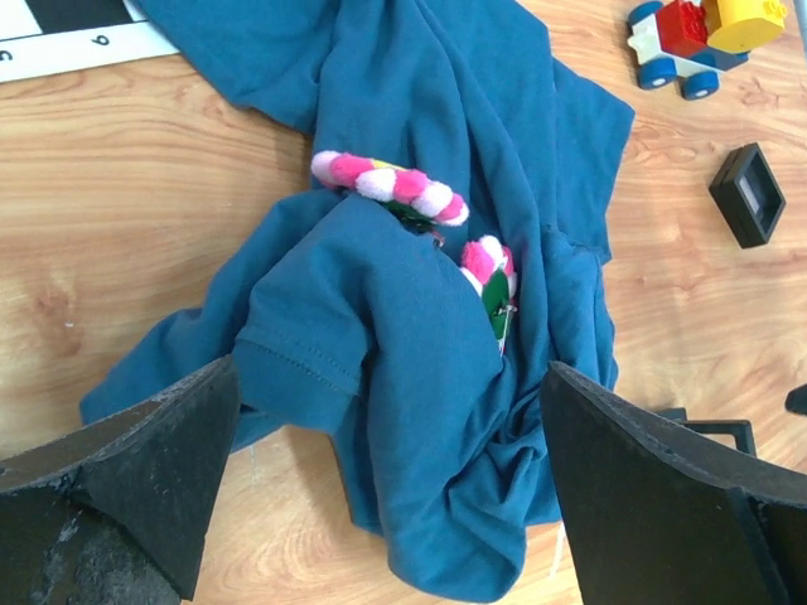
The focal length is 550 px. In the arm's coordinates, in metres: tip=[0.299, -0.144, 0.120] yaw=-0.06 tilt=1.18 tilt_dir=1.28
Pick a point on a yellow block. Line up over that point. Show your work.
Yellow block: at (743, 30)
Where the gripper would land: (318, 384)
Gap right in the picture ~ 0.313 m
Gap up in the picture ~ 0.273 m
Picture right, in the arm's axes = (cos(yaw), sin(yaw)) = (cos(-0.06), sin(-0.06)) = (0.998, -0.060)
Picture up, in the arm's axes = (-sin(yaw), cos(yaw)) = (0.060, 0.998)
Move = gap right * picture right + gap up * picture up = 0.313 * (0.998, -0.060) + 0.273 * (0.060, 0.998) = (0.329, 0.254) m
Goal = tip + move = (0.299, -0.144) + (0.329, 0.254) = (0.628, 0.110) m
Distance to move = sqrt(0.329**2 + 0.254**2) = 0.416 m
Already lined up (within 0.02 m)? 0.416 >= 0.02, so no
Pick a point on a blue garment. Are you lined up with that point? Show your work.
Blue garment: at (423, 85)
Where the gripper would land: (318, 384)
Gap right in the picture ~ 0.049 m
Gap up in the picture ~ 0.142 m
Picture right, in the arm's axes = (cos(yaw), sin(yaw)) = (cos(-0.06), sin(-0.06)) = (0.998, -0.060)
Picture up, in the arm's axes = (-sin(yaw), cos(yaw)) = (0.060, 0.998)
Move = gap right * picture right + gap up * picture up = 0.049 * (0.998, -0.060) + 0.142 * (0.060, 0.998) = (0.057, 0.139) m
Goal = tip + move = (0.299, -0.144) + (0.057, 0.139) = (0.356, -0.005) m
Distance to move = sqrt(0.057**2 + 0.139**2) = 0.150 m
Lined up (within 0.02 m)? 0.150 >= 0.02, so no
